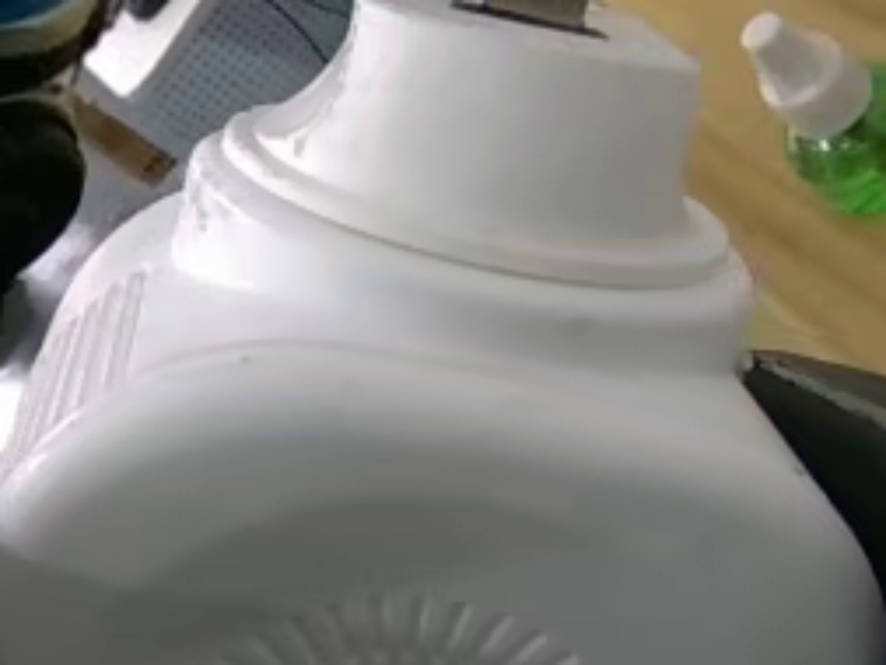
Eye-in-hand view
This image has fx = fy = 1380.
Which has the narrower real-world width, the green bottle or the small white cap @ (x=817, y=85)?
small white cap

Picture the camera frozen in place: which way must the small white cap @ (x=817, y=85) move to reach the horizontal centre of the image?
left

